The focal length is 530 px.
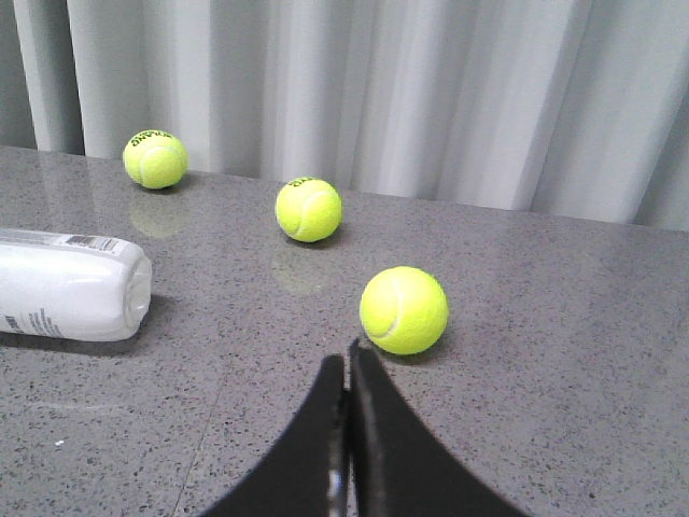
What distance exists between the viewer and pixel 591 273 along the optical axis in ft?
1.846

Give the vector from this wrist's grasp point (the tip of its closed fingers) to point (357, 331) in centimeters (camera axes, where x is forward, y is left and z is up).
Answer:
(31.3, -1.1, -3.7)

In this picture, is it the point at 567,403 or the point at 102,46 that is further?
the point at 102,46

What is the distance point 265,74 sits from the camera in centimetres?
65.4

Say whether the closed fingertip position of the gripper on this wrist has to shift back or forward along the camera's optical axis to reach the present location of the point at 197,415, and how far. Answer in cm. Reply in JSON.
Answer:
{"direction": "forward", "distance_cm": 22.2}

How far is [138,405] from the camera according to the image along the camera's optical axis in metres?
0.340

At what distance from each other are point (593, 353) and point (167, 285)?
14.25 inches

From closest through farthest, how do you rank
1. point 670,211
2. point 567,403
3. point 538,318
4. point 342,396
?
point 342,396 < point 567,403 < point 538,318 < point 670,211

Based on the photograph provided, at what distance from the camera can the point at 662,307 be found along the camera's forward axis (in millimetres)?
517

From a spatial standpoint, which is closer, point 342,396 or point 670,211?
point 342,396

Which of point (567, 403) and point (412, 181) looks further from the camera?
point (412, 181)

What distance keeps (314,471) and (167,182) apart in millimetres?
580

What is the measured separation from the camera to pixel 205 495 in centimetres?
29.1

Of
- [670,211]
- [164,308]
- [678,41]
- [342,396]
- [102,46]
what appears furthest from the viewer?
[670,211]

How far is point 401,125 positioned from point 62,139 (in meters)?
0.438

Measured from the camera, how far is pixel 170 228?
0.544 m

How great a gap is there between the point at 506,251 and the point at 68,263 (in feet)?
1.411

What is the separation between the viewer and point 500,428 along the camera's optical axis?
0.358m

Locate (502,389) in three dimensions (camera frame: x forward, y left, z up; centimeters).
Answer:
(39.1, -11.8, -10.5)

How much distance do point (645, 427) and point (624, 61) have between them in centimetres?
42.9

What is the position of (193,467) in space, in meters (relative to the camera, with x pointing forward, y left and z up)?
(0.305, 0.084, -0.127)

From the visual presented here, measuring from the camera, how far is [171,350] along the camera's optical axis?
0.387m

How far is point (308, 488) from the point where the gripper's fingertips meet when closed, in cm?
5.0

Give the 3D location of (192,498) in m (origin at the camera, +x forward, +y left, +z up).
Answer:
(0.288, 0.080, -0.136)

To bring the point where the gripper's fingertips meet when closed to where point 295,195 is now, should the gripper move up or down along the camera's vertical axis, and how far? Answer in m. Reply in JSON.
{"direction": "up", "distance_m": 0.082}

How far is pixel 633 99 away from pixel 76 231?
2.066 feet

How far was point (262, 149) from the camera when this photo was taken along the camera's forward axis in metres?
0.705
